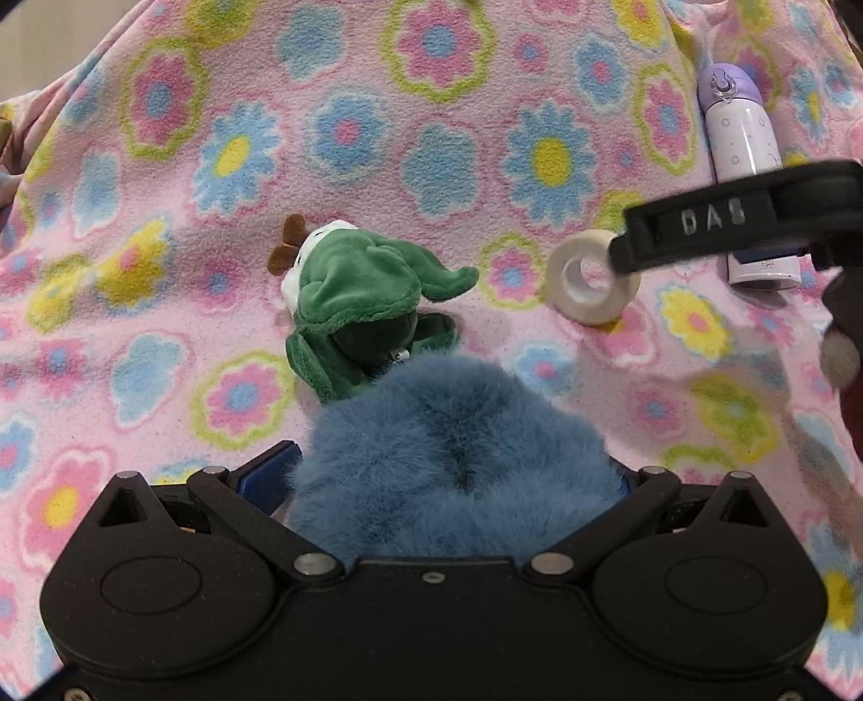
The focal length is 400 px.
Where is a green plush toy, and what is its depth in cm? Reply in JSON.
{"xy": [355, 286], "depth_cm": 13.8}
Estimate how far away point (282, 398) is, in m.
0.164
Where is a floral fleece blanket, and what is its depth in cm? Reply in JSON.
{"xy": [480, 132], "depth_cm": 20.7}
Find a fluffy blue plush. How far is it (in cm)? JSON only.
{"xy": [447, 458], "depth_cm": 10.4}
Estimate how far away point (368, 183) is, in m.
0.206
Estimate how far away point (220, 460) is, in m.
0.138
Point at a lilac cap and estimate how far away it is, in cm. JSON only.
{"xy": [720, 71], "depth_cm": 20.3}
